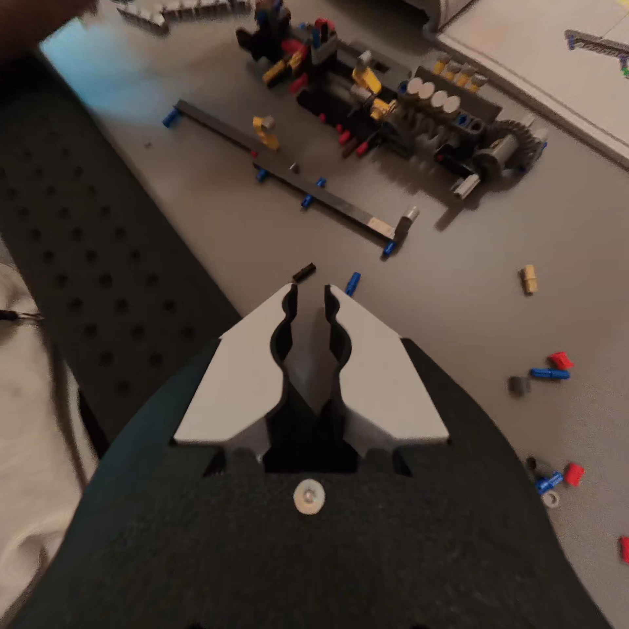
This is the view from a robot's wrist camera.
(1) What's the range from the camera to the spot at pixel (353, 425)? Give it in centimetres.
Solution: 6.9 centimetres
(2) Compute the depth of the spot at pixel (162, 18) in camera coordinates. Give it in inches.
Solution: 8.9 inches
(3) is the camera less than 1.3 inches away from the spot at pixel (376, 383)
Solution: No
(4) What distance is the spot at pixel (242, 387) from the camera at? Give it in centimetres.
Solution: 7.7 centimetres
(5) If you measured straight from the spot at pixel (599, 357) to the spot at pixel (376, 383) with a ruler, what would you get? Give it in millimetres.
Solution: 150 millimetres
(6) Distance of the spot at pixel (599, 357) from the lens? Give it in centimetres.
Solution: 14.2 centimetres
